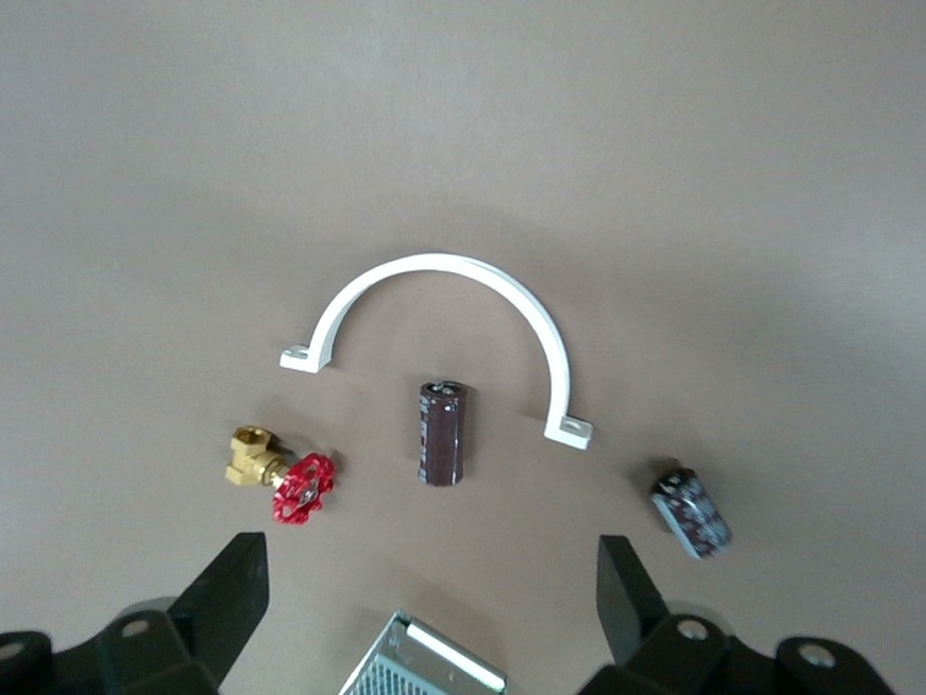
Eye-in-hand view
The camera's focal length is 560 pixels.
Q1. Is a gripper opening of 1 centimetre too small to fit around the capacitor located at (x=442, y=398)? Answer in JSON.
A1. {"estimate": true}

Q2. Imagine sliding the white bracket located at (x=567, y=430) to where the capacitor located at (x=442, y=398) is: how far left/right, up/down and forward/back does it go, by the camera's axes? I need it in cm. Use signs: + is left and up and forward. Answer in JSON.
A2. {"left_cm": 8, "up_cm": 2, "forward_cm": 1}

